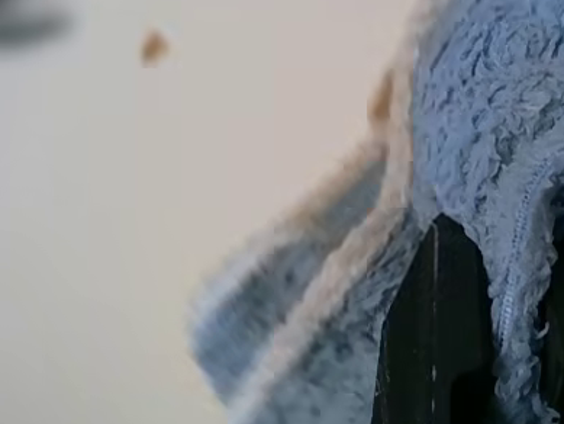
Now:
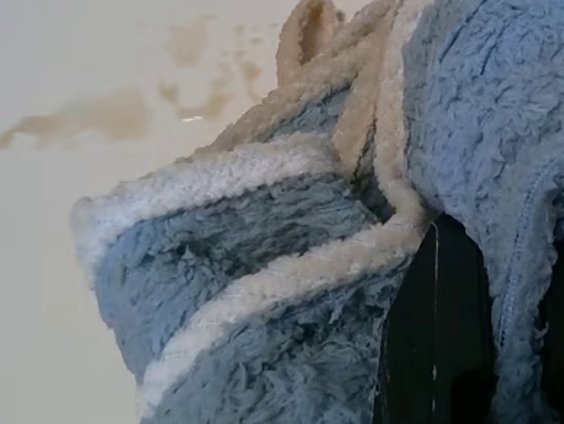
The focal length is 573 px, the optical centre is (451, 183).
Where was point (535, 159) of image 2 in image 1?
moved
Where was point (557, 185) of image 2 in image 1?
moved
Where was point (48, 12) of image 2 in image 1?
out of view
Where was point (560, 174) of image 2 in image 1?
moved
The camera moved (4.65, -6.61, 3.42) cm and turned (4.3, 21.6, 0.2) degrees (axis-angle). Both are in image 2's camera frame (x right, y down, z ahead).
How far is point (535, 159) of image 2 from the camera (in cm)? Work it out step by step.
In image 1: it moved, so can't triangulate
Estimated depth ≈ 9.8 cm
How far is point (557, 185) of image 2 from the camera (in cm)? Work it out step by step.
In image 1: it moved, so can't triangulate
Estimated depth ≈ 9.7 cm
